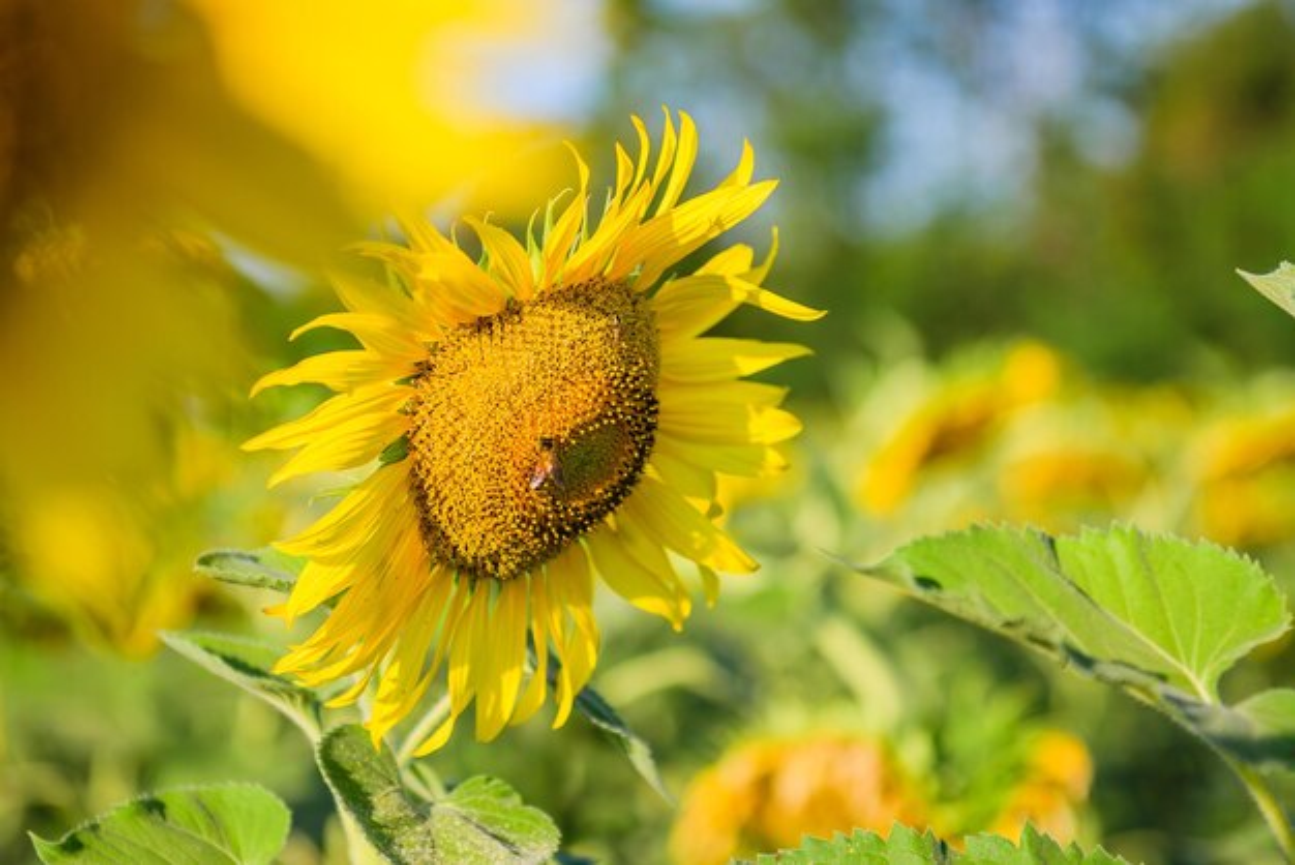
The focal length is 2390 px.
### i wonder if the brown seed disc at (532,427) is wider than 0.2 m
No

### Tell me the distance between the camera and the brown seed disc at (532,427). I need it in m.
0.733 m

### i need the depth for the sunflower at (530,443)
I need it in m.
0.732 m

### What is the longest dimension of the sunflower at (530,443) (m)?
0.209 m

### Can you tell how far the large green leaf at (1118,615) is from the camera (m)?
0.709 m

